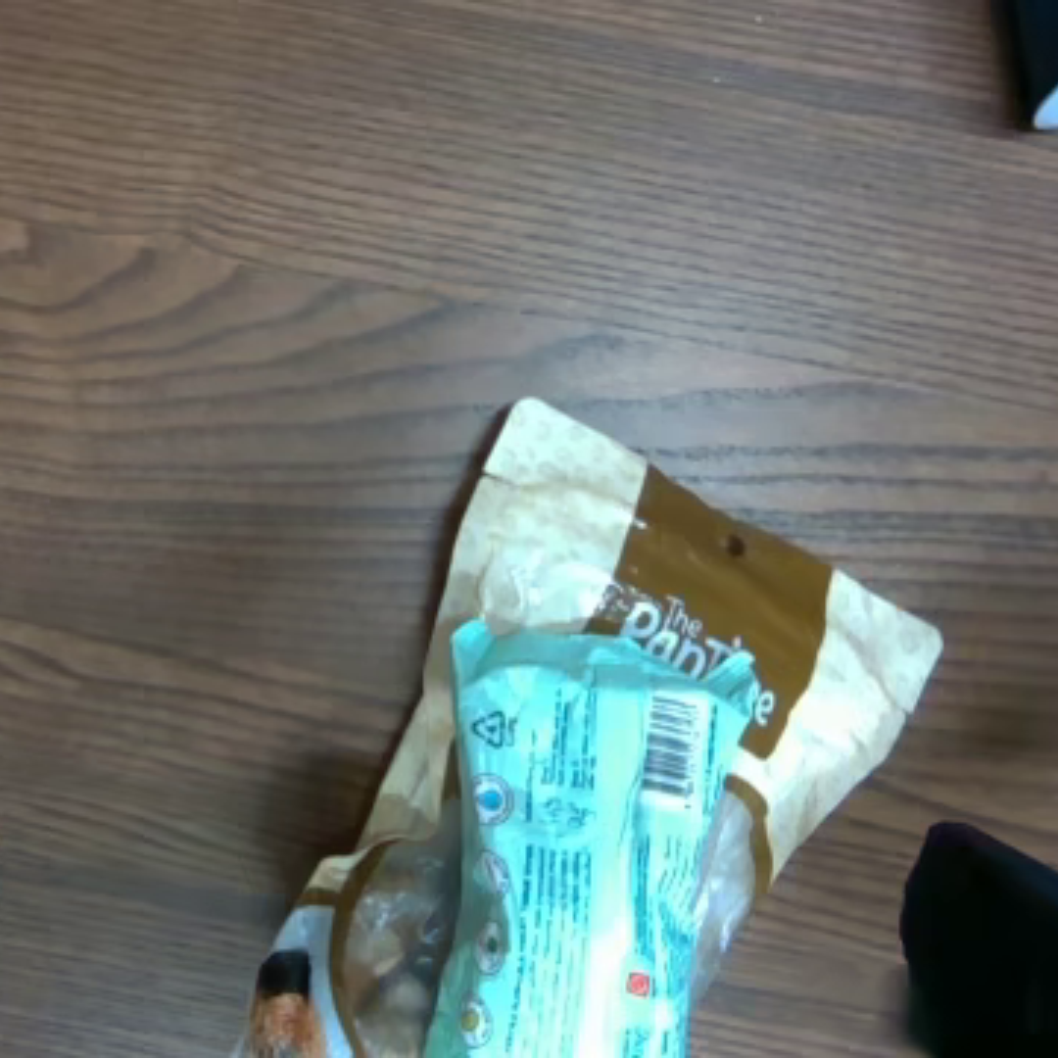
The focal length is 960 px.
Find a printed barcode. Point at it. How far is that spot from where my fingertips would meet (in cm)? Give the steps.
Where the fingertips would meet: pixel (420, 869), depth ~ 9.5 cm
Printed barcode: pixel (677, 715), depth ~ 24.5 cm
Ahead = object depth - fingertip depth = 24.5 - 9.5 = 15.0 cm
Right of the fingertips ~ 6.4 cm
Down from the fingertips ~ 1.3 cm
Straight-line distance = sqrt(ahead**2 + right**2 + down**2) = sqrt(15.0**2 + 6.4**2 + 1.3**2) = 16.4 cm
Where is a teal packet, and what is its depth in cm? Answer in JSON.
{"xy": [598, 736], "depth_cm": 24.3}
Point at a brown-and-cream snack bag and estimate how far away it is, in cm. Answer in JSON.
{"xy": [592, 553], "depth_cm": 26.2}
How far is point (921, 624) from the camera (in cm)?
29.5
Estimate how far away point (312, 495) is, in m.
0.297
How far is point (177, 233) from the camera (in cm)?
29.7
